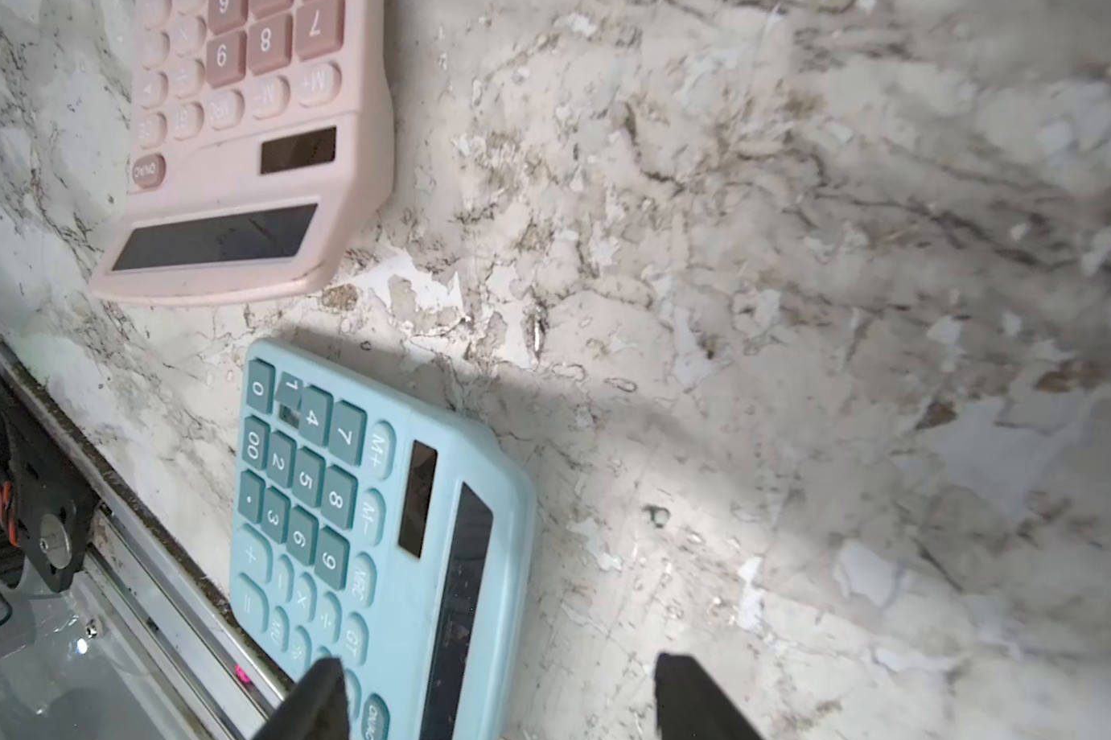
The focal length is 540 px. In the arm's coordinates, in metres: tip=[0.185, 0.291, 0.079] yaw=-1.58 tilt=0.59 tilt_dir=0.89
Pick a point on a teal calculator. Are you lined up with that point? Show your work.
Teal calculator: pixel (384, 498)
Where the gripper would land: (604, 546)
Offset right in the image: about -0.057 m
Offset up in the image: about 0.013 m
Image right, in the arm's axes = (cos(yaw), sin(yaw)) = (cos(-1.58), sin(-1.58)) = (-0.009, -1.000)
Image up, in the arm's axes = (-sin(yaw), cos(yaw)) = (1.000, -0.009)
Move = offset right * image right + offset up * image up = -0.057 * (-0.009, -1.000) + 0.013 * (1.000, -0.009) = (0.014, 0.057) m
Target = tip + move = (0.185, 0.291) + (0.014, 0.057) = (0.199, 0.348) m
Length of the move = sqrt(0.014^2 + 0.057^2) = 0.059 m
Lined up (within 0.02 m)? 0.059 >= 0.02, so no
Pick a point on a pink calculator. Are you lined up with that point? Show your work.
Pink calculator: pixel (261, 102)
Where the gripper would land: (604, 546)
Offset right in the image: about -0.104 m
Offset up in the image: about 0.124 m
Image right, in the arm's axes = (cos(yaw), sin(yaw)) = (cos(-1.58), sin(-1.58)) = (-0.009, -1.000)
Image up, in the arm's axes = (-sin(yaw), cos(yaw)) = (1.000, -0.009)
Move = offset right * image right + offset up * image up = -0.104 * (-0.009, -1.000) + 0.124 * (1.000, -0.009) = (0.125, 0.103) m
Target = tip + move = (0.185, 0.291) + (0.125, 0.103) = (0.310, 0.394) m
Length of the move = sqrt(0.125^2 + 0.103^2) = 0.162 m
Lined up (within 0.02 m)? 0.162 >= 0.02, so no
